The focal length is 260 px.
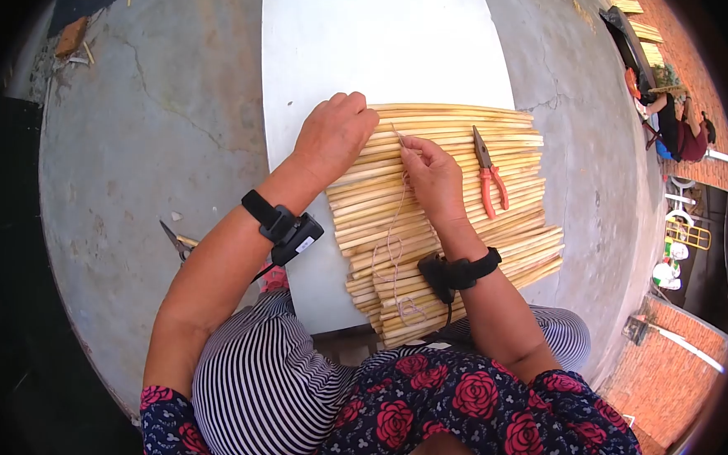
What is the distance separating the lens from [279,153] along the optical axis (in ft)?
1.030

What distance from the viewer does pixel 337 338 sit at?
0.589 m

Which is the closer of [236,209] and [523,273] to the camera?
[236,209]

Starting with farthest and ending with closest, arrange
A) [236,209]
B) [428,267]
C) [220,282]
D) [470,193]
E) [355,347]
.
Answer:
[355,347] > [470,193] > [428,267] > [236,209] > [220,282]

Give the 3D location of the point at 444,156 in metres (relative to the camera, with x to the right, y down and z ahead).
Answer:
(0.096, -0.086, 0.289)

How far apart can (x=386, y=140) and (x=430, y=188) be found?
101 mm

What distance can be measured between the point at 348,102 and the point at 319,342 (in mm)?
518

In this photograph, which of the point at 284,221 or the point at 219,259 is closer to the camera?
the point at 219,259

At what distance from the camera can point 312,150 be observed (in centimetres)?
25.8

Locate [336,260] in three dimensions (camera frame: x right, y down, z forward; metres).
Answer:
(-0.038, 0.046, 0.357)

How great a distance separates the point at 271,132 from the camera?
306mm

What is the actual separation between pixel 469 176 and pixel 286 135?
0.931ft

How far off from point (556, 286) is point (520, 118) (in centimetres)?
80.3

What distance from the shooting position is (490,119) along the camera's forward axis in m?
0.376

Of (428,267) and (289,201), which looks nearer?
(289,201)

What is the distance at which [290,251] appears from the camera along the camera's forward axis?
0.292 m

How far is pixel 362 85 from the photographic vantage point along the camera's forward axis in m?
0.322

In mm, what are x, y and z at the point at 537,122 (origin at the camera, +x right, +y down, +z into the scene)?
(572, -355, 649)

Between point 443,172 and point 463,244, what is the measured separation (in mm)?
87

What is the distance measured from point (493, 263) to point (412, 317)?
137 mm

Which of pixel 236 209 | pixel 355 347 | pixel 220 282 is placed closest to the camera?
pixel 220 282

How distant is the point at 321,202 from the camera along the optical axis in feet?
1.113

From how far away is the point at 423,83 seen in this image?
0.342 meters
